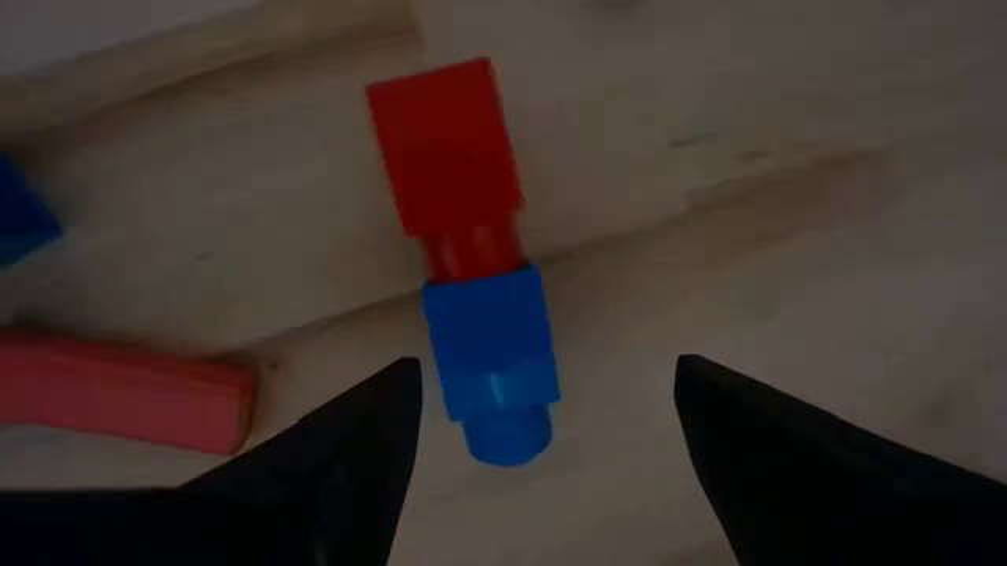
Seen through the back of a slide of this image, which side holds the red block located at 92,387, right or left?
right

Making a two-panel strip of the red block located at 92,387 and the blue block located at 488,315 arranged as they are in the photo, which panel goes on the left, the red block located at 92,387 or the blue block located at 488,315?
the red block

